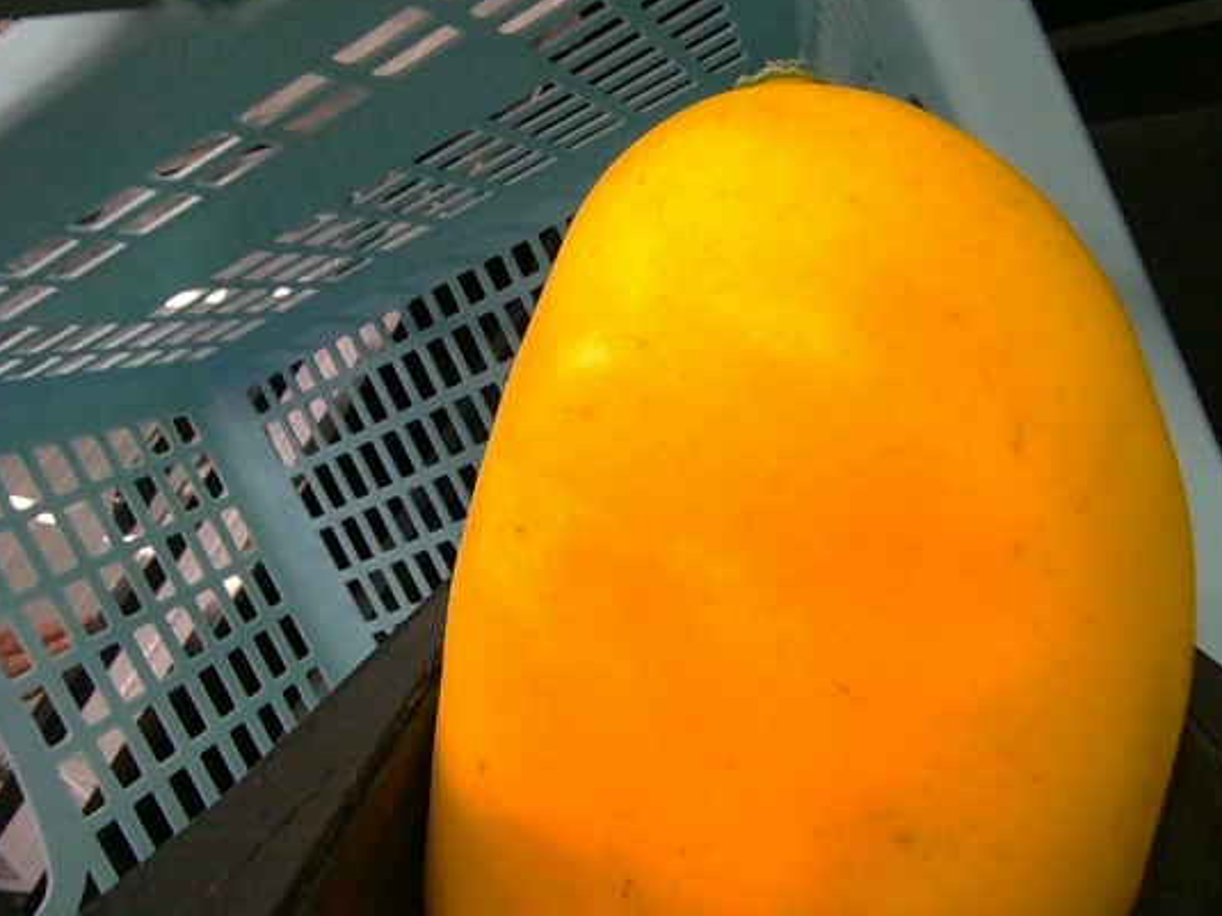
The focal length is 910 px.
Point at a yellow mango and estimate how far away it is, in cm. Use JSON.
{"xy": [821, 636], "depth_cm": 6.1}
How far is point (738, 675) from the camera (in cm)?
6.1
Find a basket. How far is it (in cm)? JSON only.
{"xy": [259, 209], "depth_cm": 23.8}
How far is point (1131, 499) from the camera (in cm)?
6.5
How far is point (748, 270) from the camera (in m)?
0.066
